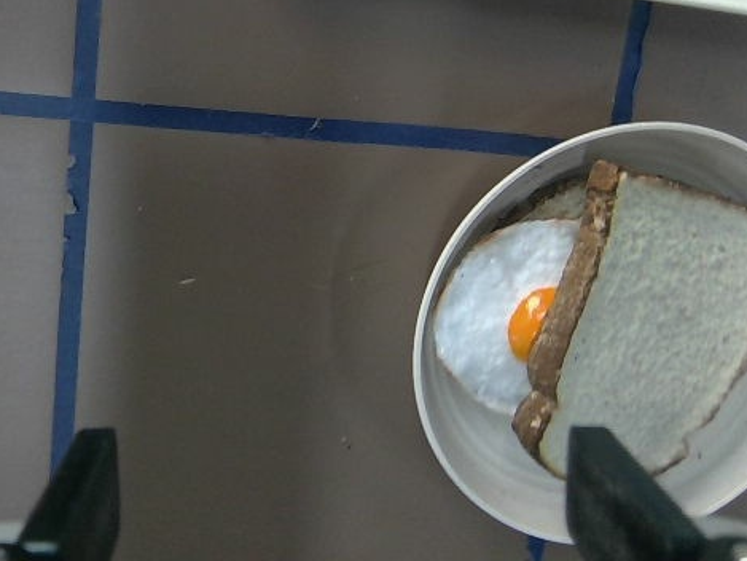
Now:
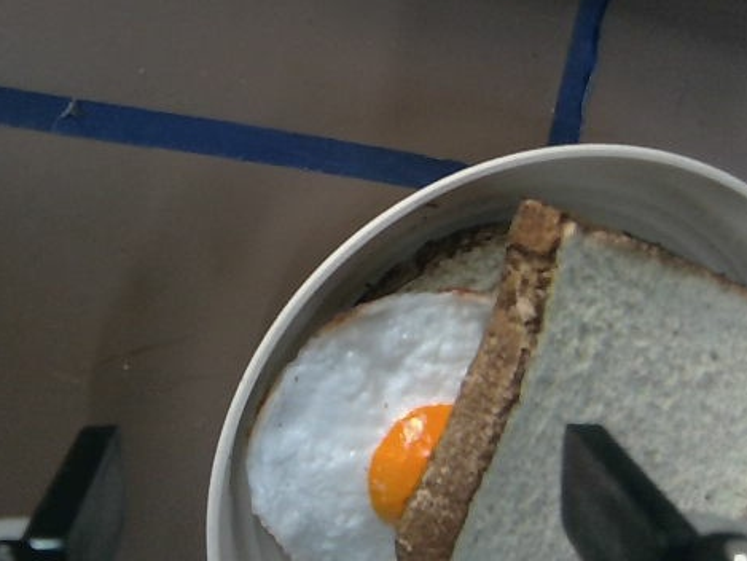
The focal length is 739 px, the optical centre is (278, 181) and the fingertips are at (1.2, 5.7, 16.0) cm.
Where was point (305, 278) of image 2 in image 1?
[458, 217]
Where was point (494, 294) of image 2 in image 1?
[580, 218]
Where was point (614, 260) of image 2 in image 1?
[651, 192]
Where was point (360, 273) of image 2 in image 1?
[495, 211]
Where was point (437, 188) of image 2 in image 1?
[543, 158]
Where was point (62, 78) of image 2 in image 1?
[311, 107]
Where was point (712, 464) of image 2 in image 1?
[725, 318]
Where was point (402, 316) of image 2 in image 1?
[523, 235]
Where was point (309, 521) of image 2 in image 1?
[472, 362]
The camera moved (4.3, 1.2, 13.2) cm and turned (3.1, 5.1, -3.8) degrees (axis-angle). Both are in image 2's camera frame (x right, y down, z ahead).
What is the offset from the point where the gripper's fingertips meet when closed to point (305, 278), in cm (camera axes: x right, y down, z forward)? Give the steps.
Same point in image 1: (458, 217)
Lens distortion: small
Without the rotation = (458, 217) rotated by (-3.1, -5.1, 3.8) degrees = (386, 266)
Disparity in x = 386 - 305 = 81 px
Pixels from centre = 386 - 278 = 108 px
Depth = (focal length * move right - pixels from centre * move ahead) / disparity = (739 * 4.3 - 108 * 13.2) / 81 = (3177.7 - 1425.6) / 81 = 1752.1 / 81 = 21.6 cm
Right of the camera = (x - centre x) * depth / focal length = (305 - 278) * 21.6 / 739 = 0.8 cm
Down from the camera = (y - centre y) * depth / focal length = (278 - 181) * 21.6 / 739 = 2.8 cm
Offset = (right, down, depth) - fingertips = (0.8, 2.8, 21.6) - (1.2, 5.7, 16.0) = (-0.4, -2.9, 5.6) cm
Between the fingers? no
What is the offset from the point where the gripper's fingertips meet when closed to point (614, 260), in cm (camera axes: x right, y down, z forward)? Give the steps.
Same point in image 1: (651, 192)
Lens distortion: too large to triangulate
Depth: about 17.5 cm
Right of the camera = (x - centre x) * depth / focal length = (614 - 278) * 17.5 / 739 = 8.0 cm
Down from the camera = (y - centre y) * depth / focal length = (260 - 181) * 17.5 / 739 = 1.9 cm
Offset = (right, down, depth) - fingertips = (8.0, 1.9, 17.5) - (1.2, 5.7, 16.0) = (6.8, -3.8, 1.5) cm
Between the fingers? no
